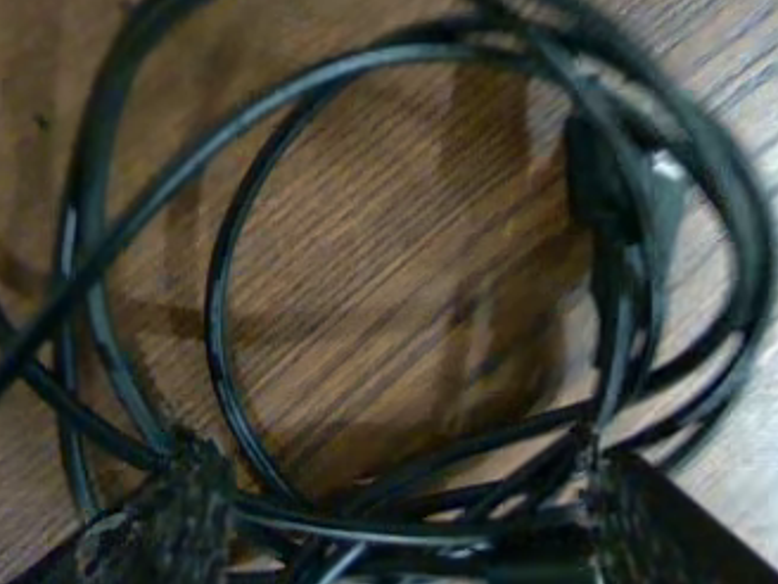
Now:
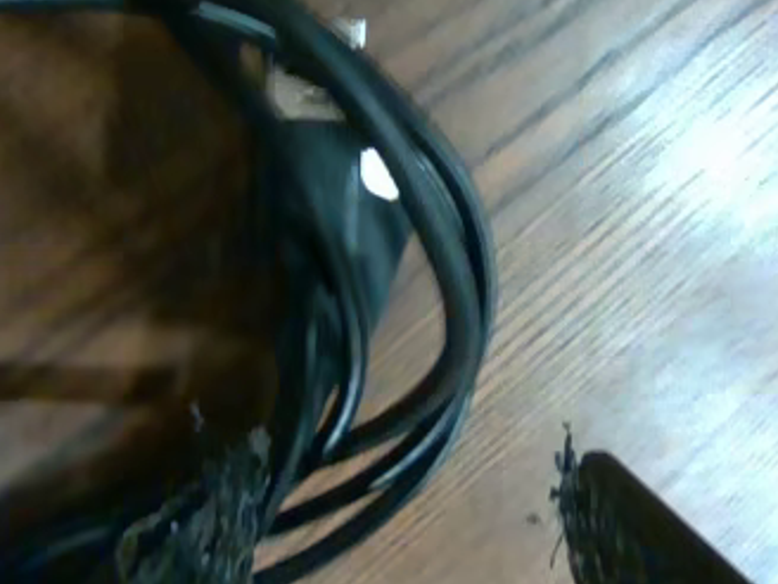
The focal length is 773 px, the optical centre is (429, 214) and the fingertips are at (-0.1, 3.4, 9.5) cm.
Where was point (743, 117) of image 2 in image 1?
out of view
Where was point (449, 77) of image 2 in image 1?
[724, 93]
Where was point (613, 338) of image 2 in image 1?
out of view
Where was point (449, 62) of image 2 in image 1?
[723, 83]
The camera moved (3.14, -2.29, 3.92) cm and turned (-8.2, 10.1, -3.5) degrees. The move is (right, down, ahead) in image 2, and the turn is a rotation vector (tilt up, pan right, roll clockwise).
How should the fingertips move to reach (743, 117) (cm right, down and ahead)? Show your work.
Same point in image 1: out of view, so can't triangulate
Depth ≈ 14.6 cm
Right of the camera = (x - centre x) · depth / focal length = (743 - 429) · 14.6 / 773 = 5.9 cm
Down from the camera = (y - centre y) · depth / focal length = (117 - 214) · 14.6 / 773 = -1.8 cm
From the fingertips = (right, down, depth) - fingertips = (5.9, -1.8, 14.6) - (-0.1, 3.4, 9.5) = (6.0, -5.2, 5.1) cm
Would the fingertips close on that exact spot? no
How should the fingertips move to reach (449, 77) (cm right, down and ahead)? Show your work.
Same point in image 1: (724, 93)
Lens distortion: small
Corrected for the turn = (724, 93) rotated by (8.2, -10.1, 3.5) degrees = (593, -1)
Parallax in x = 593 - 449 = 144 px
Pixels from centre = 593 - 429 = 164 px
Depth = (focal length · move right - pixels from centre · move ahead) / parallax = (773 · 3.14 - 164 · 3.92) / 144 = (2427.22 - 642.88) / 144 = 1784.34 / 144 = 12.4 cm
Right of the camera = (x - centre x) · depth / focal length = (449 - 429) · 12.4 / 773 = 0.3 cm
Down from the camera = (y - centre y) · depth / focal length = (77 - 214) · 12.4 / 773 = -2.2 cm
From the fingertips = (right, down, depth) - fingertips = (0.3, -2.2, 12.4) - (-0.1, 3.4, 9.5) = (0.4, -5.6, 2.9) cm
Would the fingertips close on that exact spot? no
